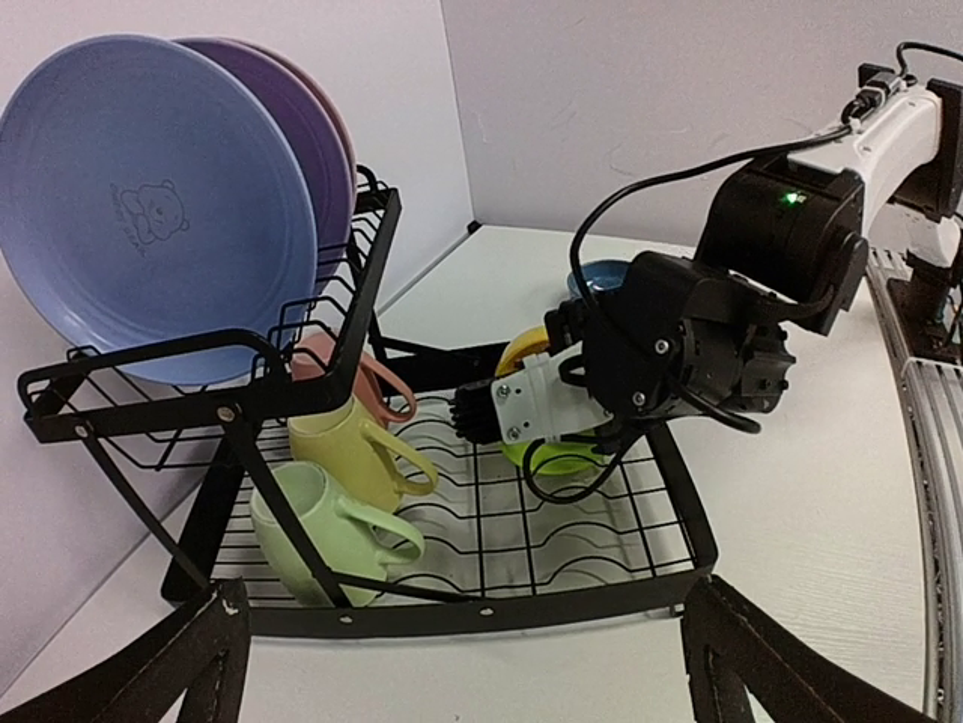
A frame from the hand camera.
Estimate from the photo: is the green mug near (x=339, y=523) within 10 cm of the gripper's fingertips in a straight line? Yes or no? Answer: no
which way do i move the gripper sideways to get away from the dish rack near (x=513, y=561)? Answer: left
To line up with the blue plate near (x=158, y=219), should the gripper slide right or left? Answer: left
So to get the dish rack near (x=513, y=561) to the blue plate near (x=158, y=219), are we moving it closer to the camera or farther from the camera? Answer: closer
Hey, in this wrist-cam shot, is the blue plate near (x=158, y=219) down or up from the green mug near (x=339, y=523)? Answer: up
Toward the dish rack near (x=513, y=561), does the blue plate near (x=158, y=219) need to move up or down in the image? Answer: down
